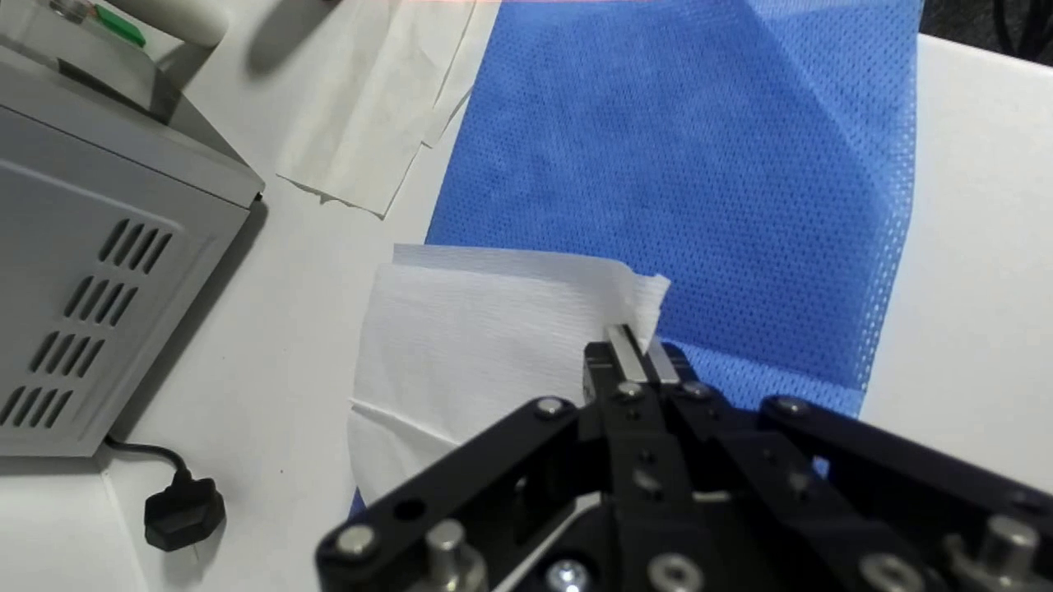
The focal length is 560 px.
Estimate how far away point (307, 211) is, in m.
0.45
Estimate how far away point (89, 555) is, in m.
0.44
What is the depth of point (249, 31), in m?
0.57
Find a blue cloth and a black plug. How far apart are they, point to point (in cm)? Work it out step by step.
Blue cloth: at (658, 149), depth: about 30.8 cm
Black plug: at (185, 511), depth: about 39.1 cm
Gap in the image plane: about 38.4 cm
Depth gap = 39.1 - 30.8 = 8.3 cm
Distance = sqrt(gap in the image plane^2 + depth gap^2) = sqrt(38.4^2 + 8.3^2) = 39.3 cm
